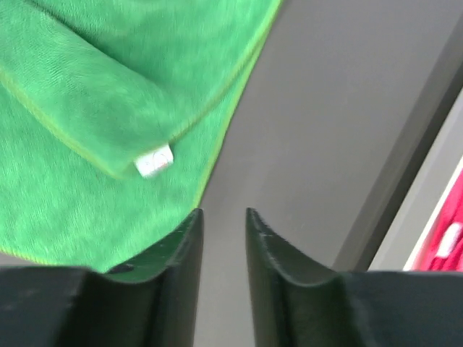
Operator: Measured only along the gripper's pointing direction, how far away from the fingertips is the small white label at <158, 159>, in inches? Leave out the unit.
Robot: 2.5
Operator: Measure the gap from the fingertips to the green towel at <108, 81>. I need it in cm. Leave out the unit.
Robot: 13.2
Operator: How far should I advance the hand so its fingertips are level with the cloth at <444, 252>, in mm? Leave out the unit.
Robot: 6
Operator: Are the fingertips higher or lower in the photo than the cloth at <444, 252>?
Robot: higher
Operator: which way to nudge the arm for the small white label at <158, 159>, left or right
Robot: left
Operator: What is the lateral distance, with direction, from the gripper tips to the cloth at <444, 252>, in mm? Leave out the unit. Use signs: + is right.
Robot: 156
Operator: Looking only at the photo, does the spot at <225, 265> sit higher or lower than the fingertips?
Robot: lower
